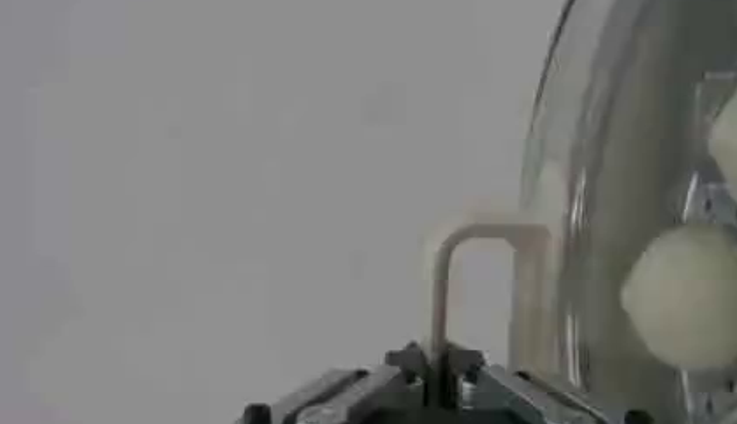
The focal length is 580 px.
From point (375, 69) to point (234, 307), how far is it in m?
0.26

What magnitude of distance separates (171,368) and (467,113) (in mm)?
375

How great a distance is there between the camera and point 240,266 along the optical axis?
1.841 feet

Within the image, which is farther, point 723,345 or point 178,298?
point 178,298

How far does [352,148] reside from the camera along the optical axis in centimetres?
54.6

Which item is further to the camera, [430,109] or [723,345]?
[430,109]

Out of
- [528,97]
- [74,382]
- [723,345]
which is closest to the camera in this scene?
[723,345]

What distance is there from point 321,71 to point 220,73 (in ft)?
0.30

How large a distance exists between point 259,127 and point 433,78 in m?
0.17

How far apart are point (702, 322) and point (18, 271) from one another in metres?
0.57

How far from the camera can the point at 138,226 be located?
0.56m

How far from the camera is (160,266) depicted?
562mm

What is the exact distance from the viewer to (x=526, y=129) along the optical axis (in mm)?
534

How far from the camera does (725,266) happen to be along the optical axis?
0.27 m

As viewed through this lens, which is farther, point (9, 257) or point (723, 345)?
point (9, 257)

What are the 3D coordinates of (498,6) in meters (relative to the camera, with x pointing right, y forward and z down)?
(0.119, 0.521, -0.188)

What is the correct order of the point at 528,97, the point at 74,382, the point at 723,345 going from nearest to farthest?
the point at 723,345 < the point at 528,97 < the point at 74,382

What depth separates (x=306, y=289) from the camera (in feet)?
1.85

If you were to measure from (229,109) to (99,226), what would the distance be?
0.541 feet

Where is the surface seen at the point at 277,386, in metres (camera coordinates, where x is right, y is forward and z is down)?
(-0.088, 0.573, 0.170)

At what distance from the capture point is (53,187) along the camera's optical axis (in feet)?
1.82

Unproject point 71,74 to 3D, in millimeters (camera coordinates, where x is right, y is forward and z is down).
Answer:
(-269, 540, -125)

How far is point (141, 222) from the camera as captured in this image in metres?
0.56
